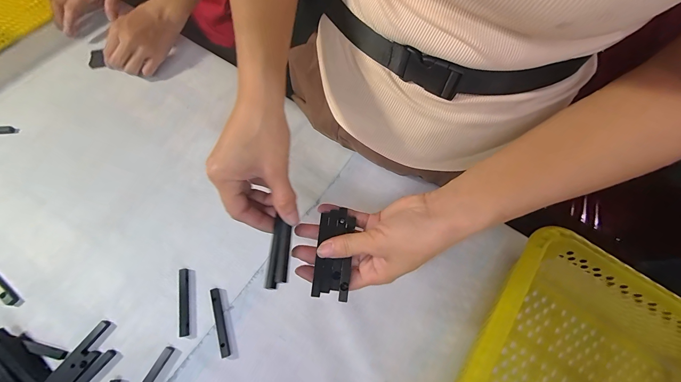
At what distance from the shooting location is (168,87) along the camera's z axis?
0.471 m

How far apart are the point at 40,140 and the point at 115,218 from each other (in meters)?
0.179

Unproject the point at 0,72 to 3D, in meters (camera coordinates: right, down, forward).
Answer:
(-0.530, -0.185, 0.468)

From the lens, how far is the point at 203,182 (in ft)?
1.366

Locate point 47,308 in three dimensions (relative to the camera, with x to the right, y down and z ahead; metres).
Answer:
(-0.339, 0.136, 0.346)

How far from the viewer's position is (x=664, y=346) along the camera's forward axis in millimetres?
341

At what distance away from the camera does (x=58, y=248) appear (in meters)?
0.376

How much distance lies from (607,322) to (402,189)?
292 mm

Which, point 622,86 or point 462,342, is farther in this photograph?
point 462,342

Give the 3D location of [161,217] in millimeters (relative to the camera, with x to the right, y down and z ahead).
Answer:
(-235, 35, 393)

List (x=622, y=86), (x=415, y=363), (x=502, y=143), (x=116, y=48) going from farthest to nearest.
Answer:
(x=116, y=48), (x=415, y=363), (x=502, y=143), (x=622, y=86)

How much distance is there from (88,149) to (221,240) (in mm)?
245

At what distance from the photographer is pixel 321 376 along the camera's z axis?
33.0cm

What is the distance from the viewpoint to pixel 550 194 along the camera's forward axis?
22.7 cm

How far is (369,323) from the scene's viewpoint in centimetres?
34.5

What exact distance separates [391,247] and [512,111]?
17.0 cm

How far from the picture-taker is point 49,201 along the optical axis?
1.301 feet

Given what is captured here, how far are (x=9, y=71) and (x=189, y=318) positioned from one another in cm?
49.4

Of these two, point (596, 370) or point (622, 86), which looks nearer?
point (622, 86)

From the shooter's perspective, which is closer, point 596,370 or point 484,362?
point 484,362

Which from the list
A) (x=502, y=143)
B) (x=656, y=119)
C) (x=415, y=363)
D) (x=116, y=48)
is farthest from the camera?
(x=116, y=48)

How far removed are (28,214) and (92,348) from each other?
7.95 inches

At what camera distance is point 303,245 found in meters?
0.282
